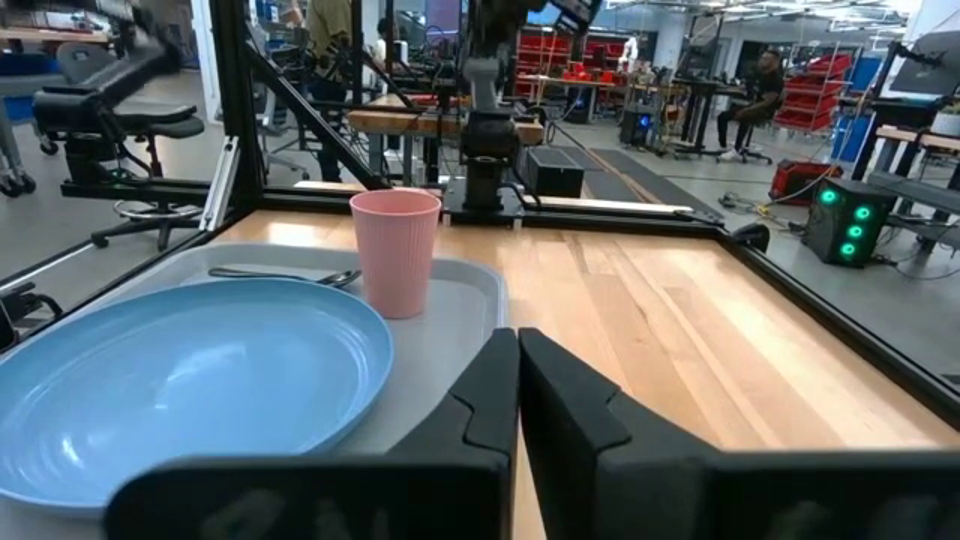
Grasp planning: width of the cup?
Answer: Around 6.5 centimeters
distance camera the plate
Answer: Around 36.1 centimeters
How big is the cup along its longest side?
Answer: Around 12.3 centimeters
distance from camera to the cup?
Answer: Around 43.8 centimeters
